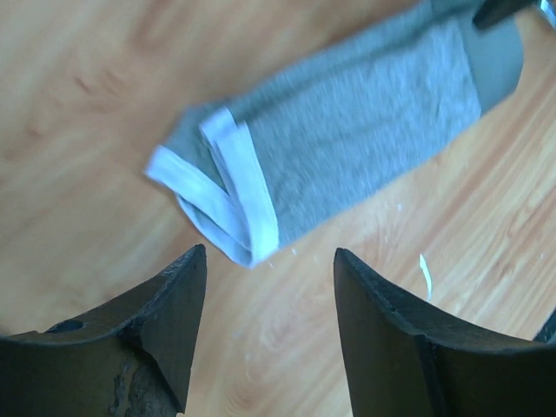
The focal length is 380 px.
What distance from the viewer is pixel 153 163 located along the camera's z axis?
8.38 inches

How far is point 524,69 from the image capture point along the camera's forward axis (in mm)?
279

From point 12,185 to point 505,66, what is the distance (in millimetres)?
310

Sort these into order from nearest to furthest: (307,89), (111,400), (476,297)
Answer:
1. (111,400)
2. (307,89)
3. (476,297)

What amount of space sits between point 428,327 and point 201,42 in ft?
0.713

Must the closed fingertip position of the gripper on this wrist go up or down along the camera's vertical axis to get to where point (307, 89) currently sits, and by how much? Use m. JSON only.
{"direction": "up", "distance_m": 0.087}

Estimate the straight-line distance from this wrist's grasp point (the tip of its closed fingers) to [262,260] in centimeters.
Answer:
10.4

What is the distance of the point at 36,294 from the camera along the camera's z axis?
0.226 meters

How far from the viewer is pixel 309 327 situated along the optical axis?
0.859 feet

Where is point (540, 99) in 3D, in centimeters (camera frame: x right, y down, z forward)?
(19.8, -8.2, 28.3)

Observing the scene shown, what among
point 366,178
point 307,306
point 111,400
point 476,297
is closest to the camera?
point 111,400

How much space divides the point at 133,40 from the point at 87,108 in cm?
5.0

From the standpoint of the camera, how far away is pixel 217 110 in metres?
0.218

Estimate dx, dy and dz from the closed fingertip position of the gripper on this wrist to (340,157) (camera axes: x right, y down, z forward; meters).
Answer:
(0.042, -0.050, 0.081)

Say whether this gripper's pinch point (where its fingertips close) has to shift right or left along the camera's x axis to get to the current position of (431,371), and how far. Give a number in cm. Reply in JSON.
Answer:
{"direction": "right", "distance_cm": 2.8}

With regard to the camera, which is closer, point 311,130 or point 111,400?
point 111,400

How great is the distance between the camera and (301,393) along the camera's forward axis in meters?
0.264

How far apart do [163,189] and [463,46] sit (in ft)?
0.671

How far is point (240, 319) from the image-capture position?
25.2 cm

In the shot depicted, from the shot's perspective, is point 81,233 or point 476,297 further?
point 476,297

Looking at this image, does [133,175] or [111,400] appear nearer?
[111,400]

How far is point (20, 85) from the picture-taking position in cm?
21.6

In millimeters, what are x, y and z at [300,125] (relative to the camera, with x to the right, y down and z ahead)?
(13, -49, 223)

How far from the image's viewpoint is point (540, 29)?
0.914 feet

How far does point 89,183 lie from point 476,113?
0.249 meters

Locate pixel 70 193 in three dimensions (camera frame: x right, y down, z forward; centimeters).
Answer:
(-12.6, -0.9, 22.6)

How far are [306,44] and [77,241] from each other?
19.2 cm
